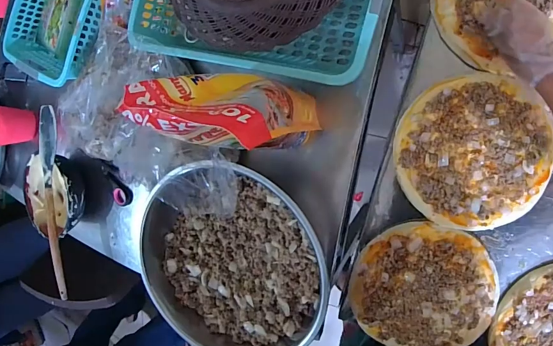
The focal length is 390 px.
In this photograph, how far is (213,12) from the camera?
0.371 metres

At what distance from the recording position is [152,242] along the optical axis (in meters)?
0.527

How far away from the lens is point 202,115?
0.853 feet

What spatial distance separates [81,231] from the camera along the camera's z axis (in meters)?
0.614

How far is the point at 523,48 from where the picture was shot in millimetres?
332

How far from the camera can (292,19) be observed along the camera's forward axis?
35.1 cm

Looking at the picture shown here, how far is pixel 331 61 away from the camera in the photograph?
46.7 centimetres

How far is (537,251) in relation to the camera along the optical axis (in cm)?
44.2
